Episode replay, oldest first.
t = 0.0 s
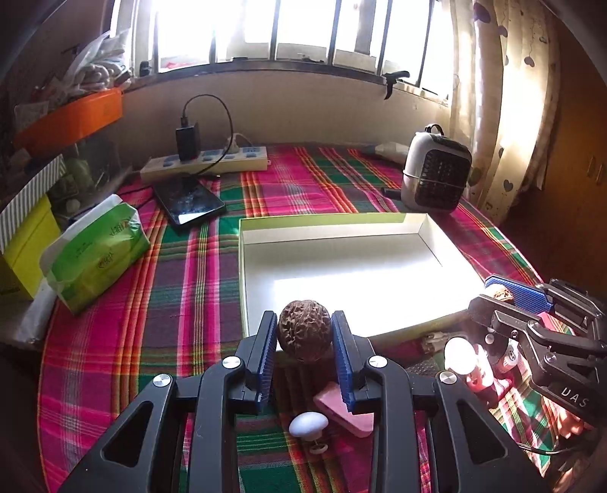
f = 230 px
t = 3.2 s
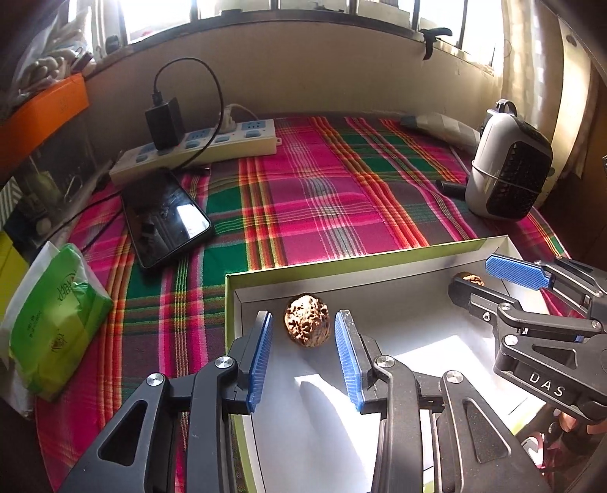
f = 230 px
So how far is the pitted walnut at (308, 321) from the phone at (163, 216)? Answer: 0.176 metres.
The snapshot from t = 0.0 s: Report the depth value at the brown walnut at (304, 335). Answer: 0.103 metres.
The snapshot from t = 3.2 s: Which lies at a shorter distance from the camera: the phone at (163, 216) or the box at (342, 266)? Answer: The box.
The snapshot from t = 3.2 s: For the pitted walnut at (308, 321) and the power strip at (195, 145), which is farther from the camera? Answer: The power strip.
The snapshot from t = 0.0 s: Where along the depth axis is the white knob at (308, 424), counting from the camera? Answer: 0.117 metres.
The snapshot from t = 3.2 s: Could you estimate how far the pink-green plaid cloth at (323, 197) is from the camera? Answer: 0.226 metres.
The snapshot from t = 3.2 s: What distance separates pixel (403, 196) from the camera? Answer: 0.236 metres.
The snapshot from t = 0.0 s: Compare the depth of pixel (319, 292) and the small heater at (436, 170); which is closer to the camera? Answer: Pixel (319, 292).
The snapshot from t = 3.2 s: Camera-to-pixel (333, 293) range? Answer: 0.162 metres.
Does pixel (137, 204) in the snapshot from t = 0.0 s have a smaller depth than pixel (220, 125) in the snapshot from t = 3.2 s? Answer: No.
